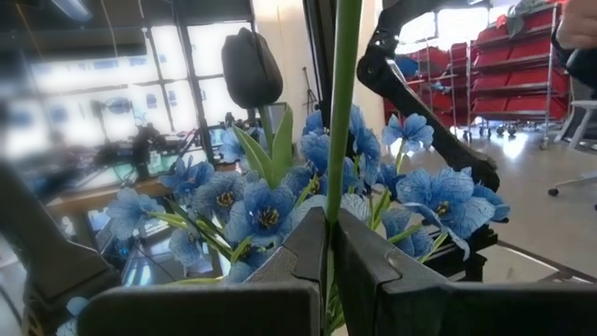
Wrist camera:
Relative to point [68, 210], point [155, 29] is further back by 2.35 m.
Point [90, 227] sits 1.46 m from the camera.
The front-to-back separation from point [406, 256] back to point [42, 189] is 2.85 m.
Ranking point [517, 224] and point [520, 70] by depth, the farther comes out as point [520, 70].
